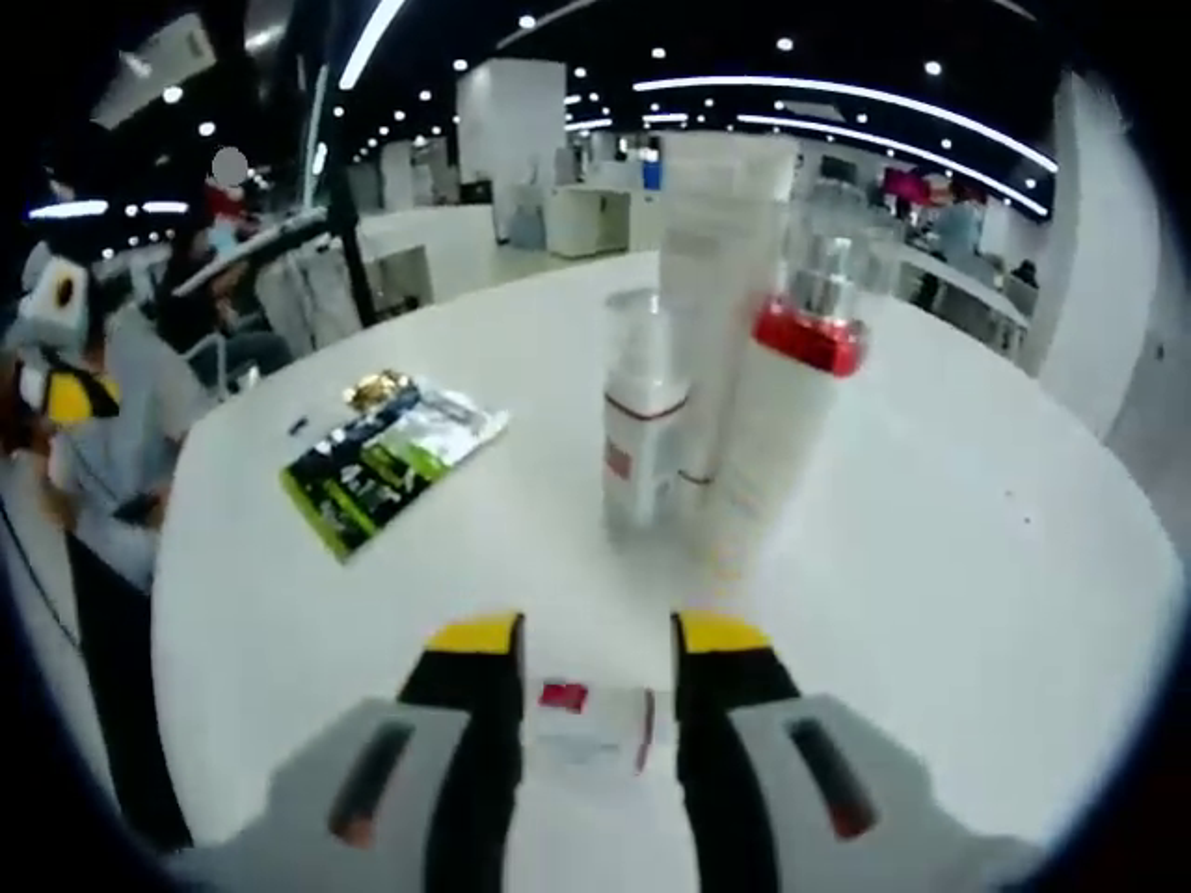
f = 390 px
The true width of the small bottle @ column 646, row 391 is 30 mm.
From where the picture was taken, the small bottle @ column 646, row 391 is about 143 mm away.
